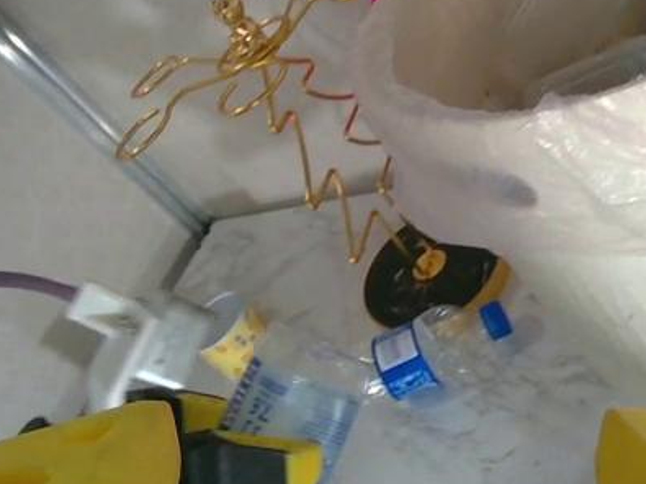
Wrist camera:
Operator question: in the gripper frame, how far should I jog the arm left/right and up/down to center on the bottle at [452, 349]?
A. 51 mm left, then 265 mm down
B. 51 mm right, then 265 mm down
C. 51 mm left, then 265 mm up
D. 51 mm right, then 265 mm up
B.
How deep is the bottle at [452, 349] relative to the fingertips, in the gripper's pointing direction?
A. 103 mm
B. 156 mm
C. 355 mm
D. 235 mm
C.
